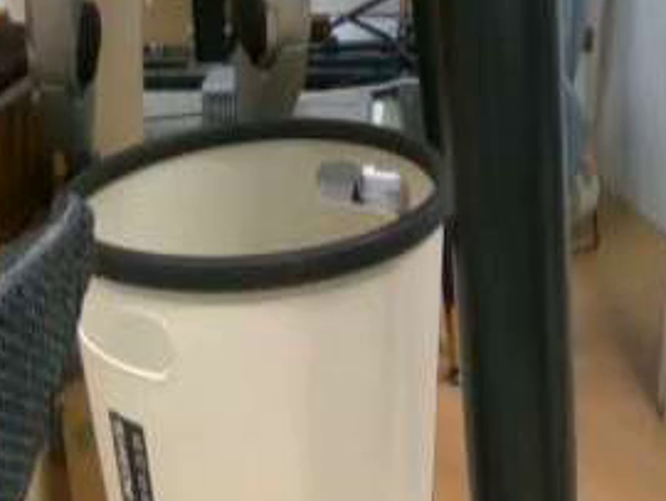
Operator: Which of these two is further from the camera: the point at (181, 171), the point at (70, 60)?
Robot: the point at (70, 60)
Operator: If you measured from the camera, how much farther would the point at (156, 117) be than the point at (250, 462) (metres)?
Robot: 1.36 metres
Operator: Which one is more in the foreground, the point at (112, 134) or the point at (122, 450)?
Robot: the point at (122, 450)
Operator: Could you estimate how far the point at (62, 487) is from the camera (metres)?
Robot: 0.85 metres
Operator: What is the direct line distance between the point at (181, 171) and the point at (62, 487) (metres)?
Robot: 0.42 metres
